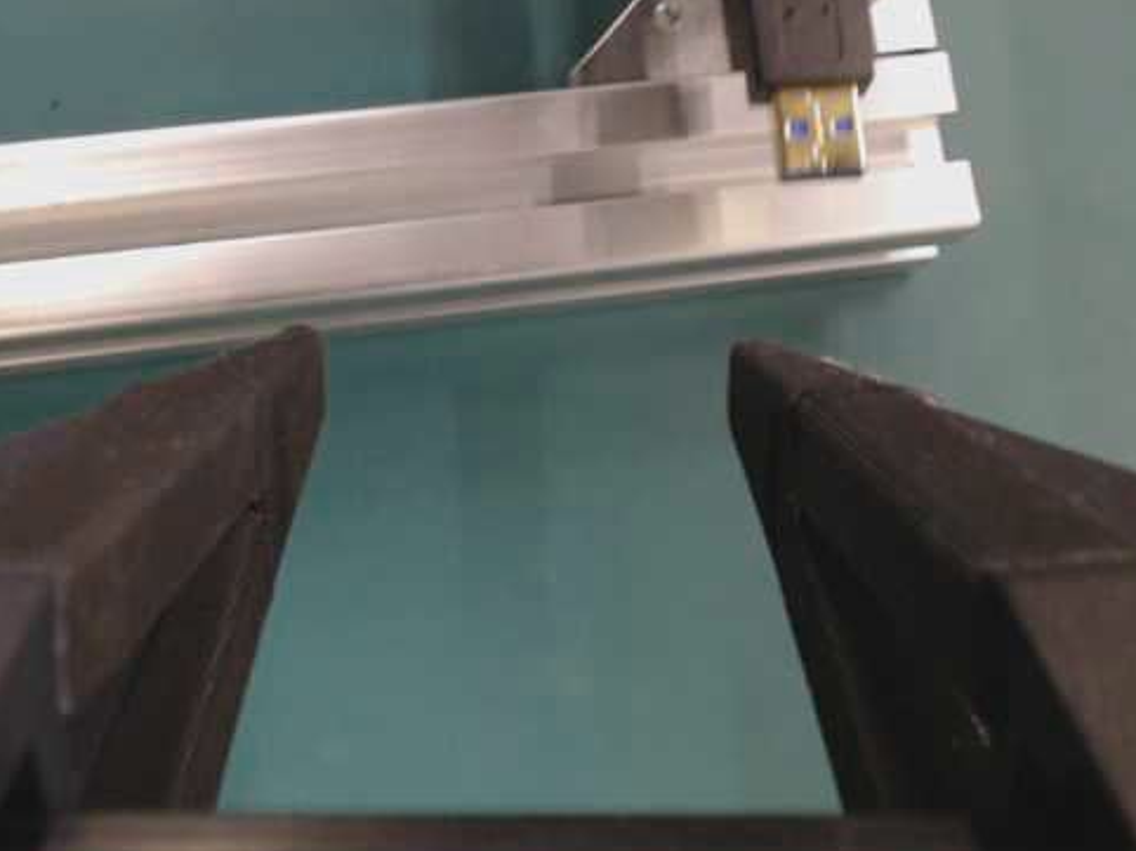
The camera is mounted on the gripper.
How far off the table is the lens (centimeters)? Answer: 24.9
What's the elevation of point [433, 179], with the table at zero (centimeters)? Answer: 2.6
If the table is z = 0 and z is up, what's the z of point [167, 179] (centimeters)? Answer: 2.7
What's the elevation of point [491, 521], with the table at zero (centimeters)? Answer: 0.0
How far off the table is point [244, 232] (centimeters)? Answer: 2.3
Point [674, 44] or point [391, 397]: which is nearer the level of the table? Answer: point [391, 397]
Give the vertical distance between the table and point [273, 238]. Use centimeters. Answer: 2.7
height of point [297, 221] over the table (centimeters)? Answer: 2.3
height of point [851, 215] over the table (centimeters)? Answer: 2.8
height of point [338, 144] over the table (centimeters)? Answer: 2.8
